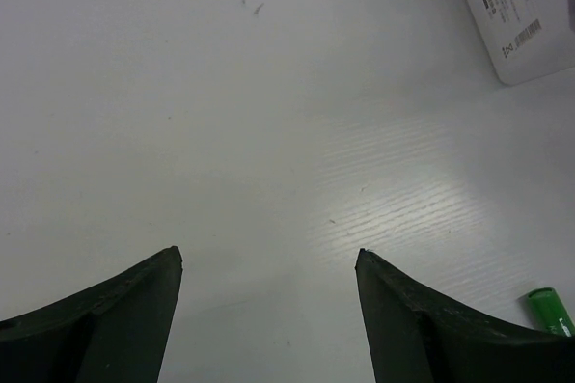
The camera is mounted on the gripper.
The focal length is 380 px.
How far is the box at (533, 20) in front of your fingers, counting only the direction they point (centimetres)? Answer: 16.9 centimetres
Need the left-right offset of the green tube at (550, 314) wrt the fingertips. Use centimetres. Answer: Right 19.1 centimetres
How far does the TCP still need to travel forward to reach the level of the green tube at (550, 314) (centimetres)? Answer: 2.8 centimetres
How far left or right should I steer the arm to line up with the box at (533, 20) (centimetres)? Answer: Right 17.1 centimetres
